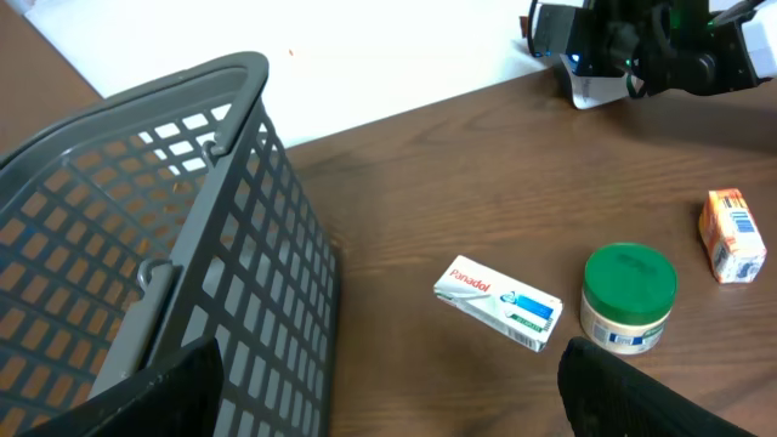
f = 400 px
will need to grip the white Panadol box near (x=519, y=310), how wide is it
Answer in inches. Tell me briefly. Something like 2.1in.
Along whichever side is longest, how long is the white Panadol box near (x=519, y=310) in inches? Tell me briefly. Roughly 4.8in.
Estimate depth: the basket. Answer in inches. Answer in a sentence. It's roughly 19.1in from the lens.
